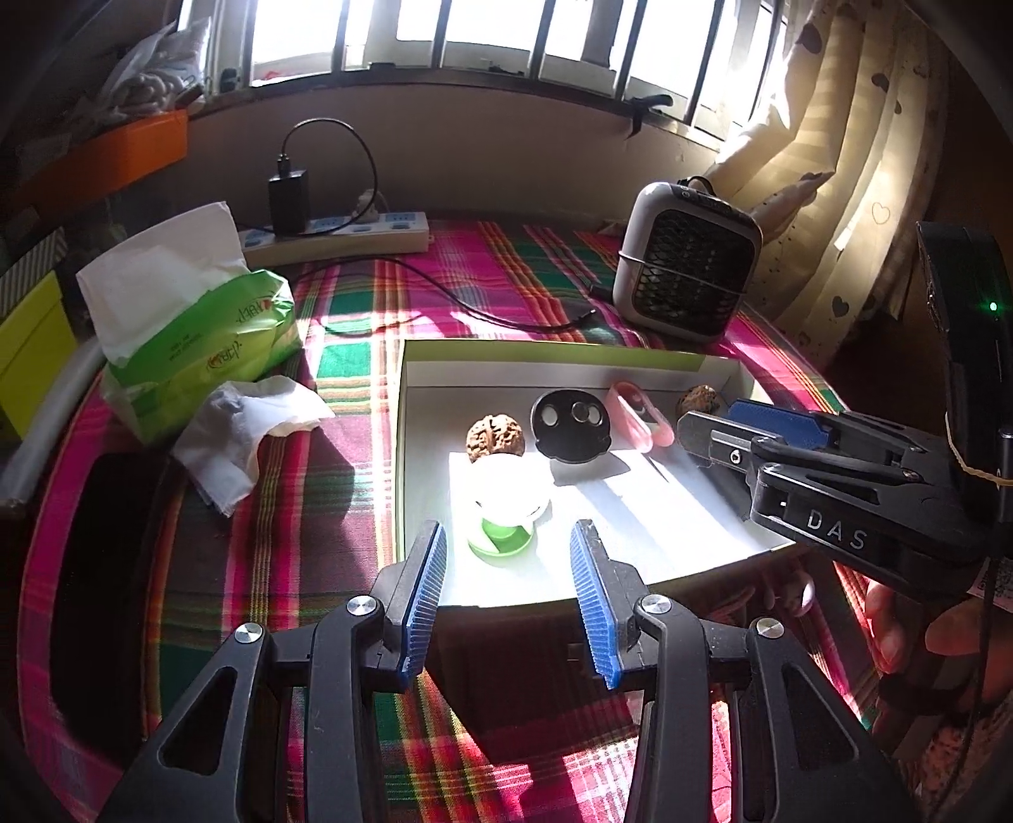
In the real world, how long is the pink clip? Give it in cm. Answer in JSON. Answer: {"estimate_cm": 4.6}
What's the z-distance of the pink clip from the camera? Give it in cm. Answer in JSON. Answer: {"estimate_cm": 21.7}
